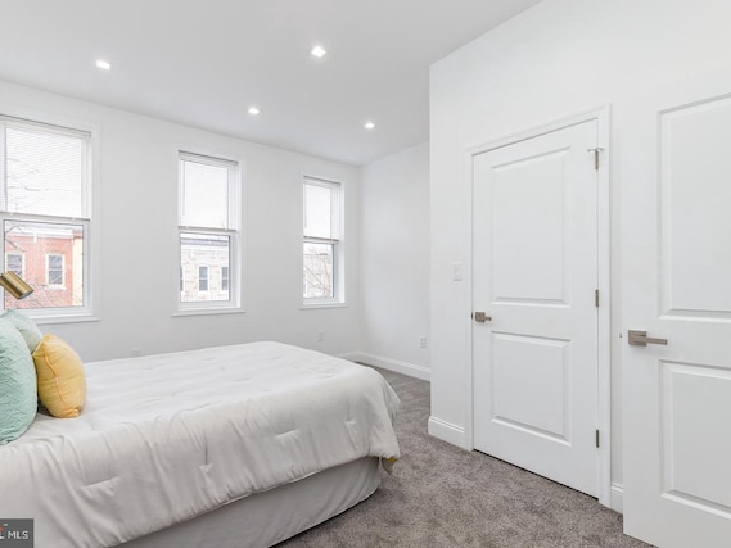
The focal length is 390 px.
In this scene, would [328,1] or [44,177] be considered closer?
[328,1]

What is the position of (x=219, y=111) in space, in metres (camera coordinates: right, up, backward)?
(-1.41, 1.57, -3.70)

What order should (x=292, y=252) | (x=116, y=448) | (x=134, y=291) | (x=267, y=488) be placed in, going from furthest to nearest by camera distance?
(x=292, y=252)
(x=134, y=291)
(x=267, y=488)
(x=116, y=448)

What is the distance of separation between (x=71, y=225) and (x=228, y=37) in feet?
7.43

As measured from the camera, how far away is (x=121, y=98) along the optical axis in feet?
11.2

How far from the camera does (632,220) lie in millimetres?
1841

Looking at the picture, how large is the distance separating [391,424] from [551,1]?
8.45 feet

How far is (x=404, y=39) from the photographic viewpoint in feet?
8.66

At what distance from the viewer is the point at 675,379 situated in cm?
172

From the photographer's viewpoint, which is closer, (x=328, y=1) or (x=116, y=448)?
(x=116, y=448)

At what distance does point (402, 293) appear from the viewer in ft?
16.0

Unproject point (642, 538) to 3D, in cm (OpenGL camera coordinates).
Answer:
(123, -118, -176)

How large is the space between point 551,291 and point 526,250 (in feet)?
0.95

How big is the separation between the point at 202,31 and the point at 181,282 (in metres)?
2.48

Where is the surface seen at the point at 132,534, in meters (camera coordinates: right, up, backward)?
(-0.78, -0.88, -1.29)

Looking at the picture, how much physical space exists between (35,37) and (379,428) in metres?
3.35

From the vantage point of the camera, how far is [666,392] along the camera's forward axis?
5.71 feet

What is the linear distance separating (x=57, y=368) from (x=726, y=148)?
9.32 feet

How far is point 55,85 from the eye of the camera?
317cm

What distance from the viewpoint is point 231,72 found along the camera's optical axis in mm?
3036

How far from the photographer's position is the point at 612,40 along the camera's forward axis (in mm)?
2053

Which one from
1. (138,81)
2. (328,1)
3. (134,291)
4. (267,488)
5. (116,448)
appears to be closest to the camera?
(116,448)
